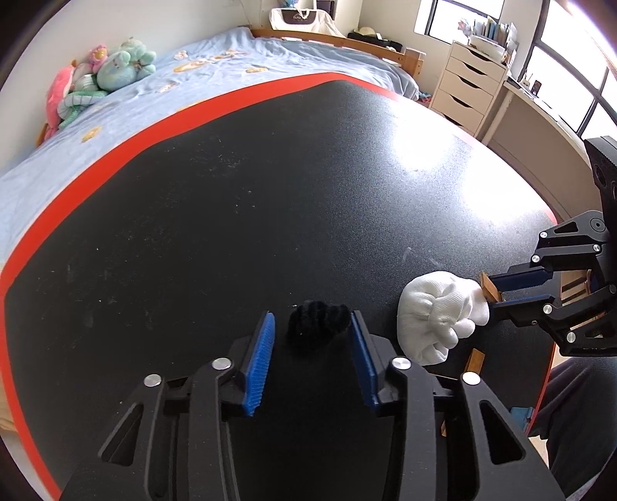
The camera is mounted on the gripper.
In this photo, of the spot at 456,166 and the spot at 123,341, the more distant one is the spot at 456,166.
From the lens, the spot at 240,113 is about 24.4 cm away.
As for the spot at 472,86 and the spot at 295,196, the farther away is the spot at 472,86.
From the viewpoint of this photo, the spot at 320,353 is 12.1 cm away.
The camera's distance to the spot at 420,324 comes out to 10.9 cm.
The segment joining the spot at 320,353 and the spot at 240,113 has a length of 27.9 cm.
